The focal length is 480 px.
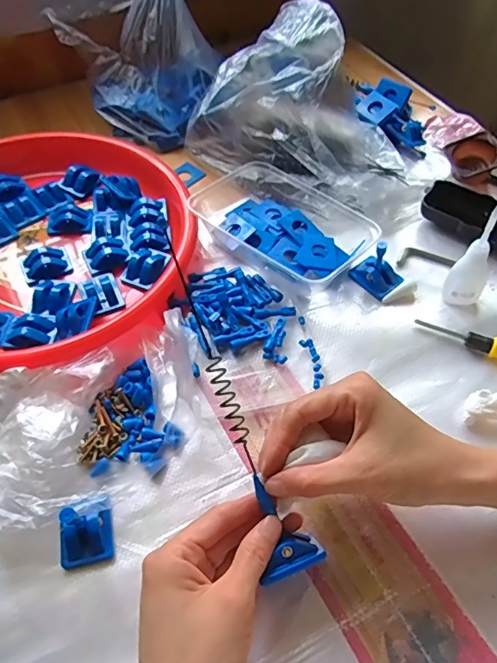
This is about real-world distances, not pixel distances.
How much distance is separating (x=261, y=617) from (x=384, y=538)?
0.10 m

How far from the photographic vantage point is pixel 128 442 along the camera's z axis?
14.28 inches

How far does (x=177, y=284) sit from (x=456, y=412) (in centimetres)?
27.0

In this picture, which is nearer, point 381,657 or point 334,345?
point 381,657

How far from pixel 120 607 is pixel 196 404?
141 mm

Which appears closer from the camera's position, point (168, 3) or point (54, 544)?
point (54, 544)

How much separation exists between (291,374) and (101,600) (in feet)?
0.71

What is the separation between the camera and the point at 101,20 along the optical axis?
1.934ft

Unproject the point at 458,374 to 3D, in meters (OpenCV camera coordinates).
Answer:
(0.180, 0.037, 0.402)

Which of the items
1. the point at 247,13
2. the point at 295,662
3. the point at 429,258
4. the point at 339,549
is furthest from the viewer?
the point at 247,13

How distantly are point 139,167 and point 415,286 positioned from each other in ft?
1.04

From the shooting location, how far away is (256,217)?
49.8 centimetres

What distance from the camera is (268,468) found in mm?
287

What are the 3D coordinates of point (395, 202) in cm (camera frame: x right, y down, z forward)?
(16.1, -14.0, 52.6)

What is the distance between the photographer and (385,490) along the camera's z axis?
26.9 cm

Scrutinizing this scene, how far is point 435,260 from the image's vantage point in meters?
0.49

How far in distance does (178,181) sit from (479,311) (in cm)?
32.7

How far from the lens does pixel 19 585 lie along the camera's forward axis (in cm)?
30.5

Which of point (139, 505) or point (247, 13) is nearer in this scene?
point (139, 505)

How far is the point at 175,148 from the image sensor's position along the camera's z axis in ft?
1.95

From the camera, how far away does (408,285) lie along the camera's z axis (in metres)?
0.45

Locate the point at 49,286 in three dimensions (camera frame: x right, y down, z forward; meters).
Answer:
(-0.183, -0.040, 0.446)

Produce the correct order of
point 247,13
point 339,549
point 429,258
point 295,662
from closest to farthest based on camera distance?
point 295,662, point 339,549, point 429,258, point 247,13
